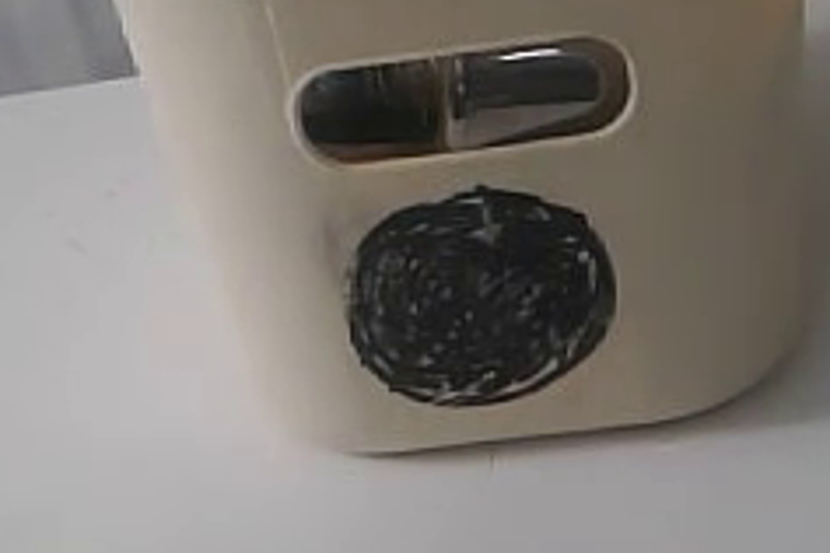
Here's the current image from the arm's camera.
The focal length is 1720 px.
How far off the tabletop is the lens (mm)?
262
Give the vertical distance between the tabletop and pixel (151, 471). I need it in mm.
0
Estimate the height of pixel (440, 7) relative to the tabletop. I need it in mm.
132
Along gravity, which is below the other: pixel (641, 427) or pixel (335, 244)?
pixel (641, 427)
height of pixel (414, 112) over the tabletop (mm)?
97
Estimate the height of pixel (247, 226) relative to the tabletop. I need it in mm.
78
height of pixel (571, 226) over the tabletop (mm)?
70
